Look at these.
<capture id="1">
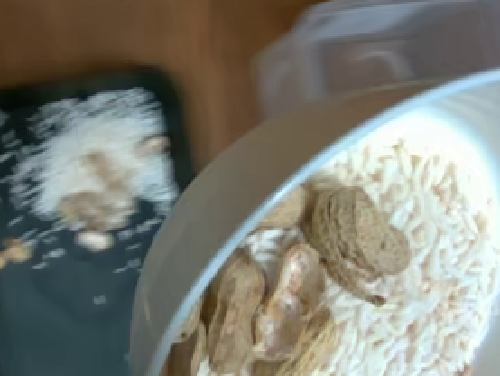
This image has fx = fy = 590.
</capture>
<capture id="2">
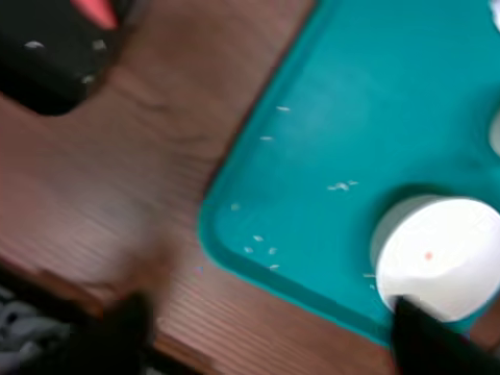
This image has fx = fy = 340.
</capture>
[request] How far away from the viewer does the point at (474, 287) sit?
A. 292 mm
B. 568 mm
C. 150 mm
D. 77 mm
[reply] A
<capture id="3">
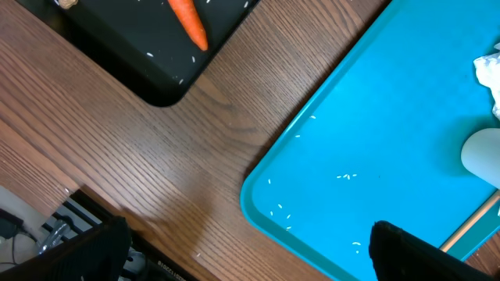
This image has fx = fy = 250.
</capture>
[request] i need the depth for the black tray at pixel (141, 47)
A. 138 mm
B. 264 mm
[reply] B
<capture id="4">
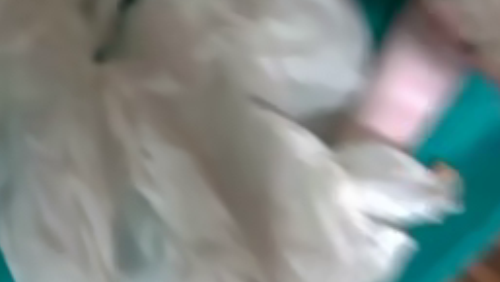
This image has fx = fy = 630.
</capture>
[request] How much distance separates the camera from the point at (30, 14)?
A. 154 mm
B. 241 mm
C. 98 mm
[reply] C
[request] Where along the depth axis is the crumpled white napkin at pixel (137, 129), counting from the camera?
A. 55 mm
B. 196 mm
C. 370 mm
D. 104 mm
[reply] D
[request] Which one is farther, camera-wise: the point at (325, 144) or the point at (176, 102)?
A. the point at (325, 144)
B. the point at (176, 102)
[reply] A
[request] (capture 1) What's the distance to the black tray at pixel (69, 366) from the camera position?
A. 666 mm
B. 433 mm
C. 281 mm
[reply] B
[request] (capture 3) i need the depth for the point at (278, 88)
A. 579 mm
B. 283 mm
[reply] B
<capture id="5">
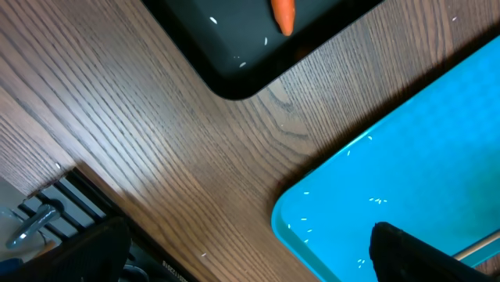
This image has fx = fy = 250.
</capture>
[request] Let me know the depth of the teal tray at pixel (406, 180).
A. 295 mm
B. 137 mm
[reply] A
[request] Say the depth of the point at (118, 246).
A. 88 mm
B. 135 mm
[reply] A
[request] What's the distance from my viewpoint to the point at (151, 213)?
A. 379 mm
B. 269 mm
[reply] B
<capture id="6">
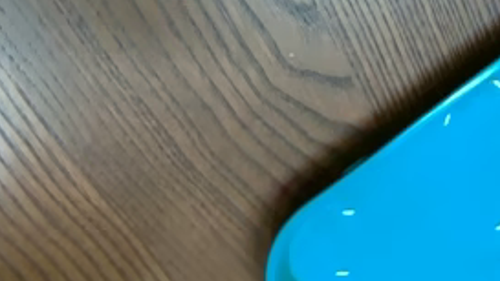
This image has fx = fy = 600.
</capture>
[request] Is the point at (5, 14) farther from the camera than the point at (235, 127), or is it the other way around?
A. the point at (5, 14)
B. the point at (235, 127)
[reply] B
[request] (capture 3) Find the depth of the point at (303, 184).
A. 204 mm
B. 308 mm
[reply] B
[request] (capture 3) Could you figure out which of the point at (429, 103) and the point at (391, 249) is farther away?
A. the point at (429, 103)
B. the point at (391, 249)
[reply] A
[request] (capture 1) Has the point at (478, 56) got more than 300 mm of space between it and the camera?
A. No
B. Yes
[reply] B
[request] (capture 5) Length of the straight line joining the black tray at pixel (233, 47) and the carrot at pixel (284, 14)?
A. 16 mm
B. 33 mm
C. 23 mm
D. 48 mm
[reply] D
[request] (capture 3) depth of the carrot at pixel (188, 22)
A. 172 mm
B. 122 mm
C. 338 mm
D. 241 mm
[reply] D
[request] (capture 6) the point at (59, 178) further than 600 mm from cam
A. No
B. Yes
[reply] A
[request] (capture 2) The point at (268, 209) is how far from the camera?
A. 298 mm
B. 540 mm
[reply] A
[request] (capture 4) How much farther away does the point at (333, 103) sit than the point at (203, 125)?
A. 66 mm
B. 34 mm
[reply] B
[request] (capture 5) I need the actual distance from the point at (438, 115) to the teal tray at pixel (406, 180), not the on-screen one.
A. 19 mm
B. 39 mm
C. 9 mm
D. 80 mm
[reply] D
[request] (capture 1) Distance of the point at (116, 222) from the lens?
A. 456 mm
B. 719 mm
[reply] A
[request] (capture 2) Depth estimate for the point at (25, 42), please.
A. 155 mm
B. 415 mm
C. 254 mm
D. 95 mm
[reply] C
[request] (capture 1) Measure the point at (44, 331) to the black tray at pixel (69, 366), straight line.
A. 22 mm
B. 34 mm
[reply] B
